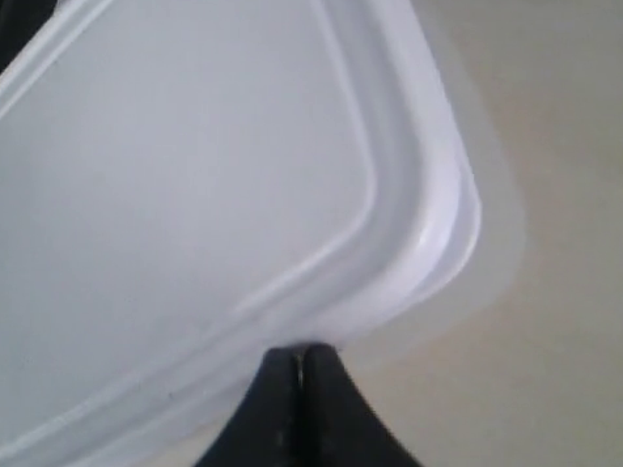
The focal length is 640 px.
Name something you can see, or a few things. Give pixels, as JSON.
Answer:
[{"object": "container", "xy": [170, 224]}]

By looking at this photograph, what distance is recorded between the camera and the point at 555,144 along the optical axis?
0.162 meters

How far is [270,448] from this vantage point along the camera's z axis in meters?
0.083

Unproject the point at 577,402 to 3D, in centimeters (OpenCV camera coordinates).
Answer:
(6.0, 3.8, 14.9)

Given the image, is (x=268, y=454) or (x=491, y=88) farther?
(x=491, y=88)

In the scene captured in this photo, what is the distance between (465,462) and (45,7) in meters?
0.278

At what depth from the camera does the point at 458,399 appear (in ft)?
0.546

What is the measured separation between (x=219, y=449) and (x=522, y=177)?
0.114 m

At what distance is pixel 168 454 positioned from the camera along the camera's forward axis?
0.227 meters

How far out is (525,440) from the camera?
0.507 feet

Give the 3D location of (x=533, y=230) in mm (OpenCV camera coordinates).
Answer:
(55, -1, 162)

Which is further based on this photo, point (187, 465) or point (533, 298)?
point (187, 465)

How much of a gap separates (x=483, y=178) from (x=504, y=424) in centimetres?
6.3

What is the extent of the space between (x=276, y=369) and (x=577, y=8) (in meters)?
0.123

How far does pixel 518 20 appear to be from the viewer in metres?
0.174

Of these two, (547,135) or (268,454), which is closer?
(268,454)

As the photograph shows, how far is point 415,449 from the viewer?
0.172m

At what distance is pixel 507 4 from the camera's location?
6.98 inches
